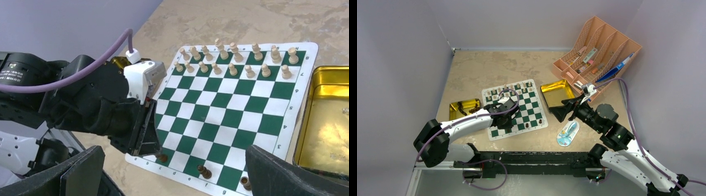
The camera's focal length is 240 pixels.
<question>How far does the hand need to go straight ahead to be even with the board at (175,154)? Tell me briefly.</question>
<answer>The approach depth from the fingertips to the board at (175,154) is about 7.2 inches.</answer>
